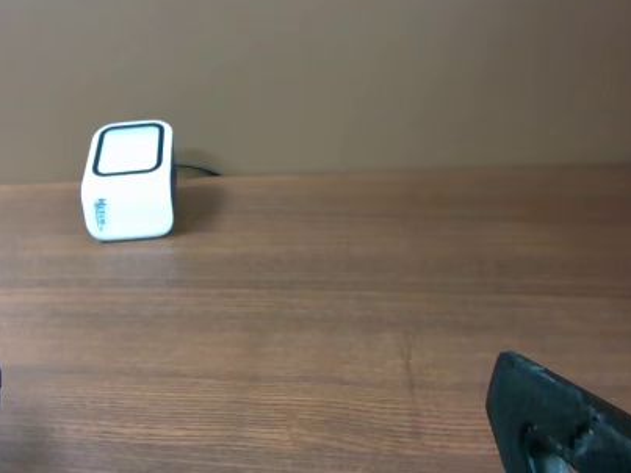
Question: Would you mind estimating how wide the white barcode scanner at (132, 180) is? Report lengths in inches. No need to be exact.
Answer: about 4 inches

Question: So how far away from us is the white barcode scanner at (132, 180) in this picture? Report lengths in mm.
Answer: about 504 millimeters

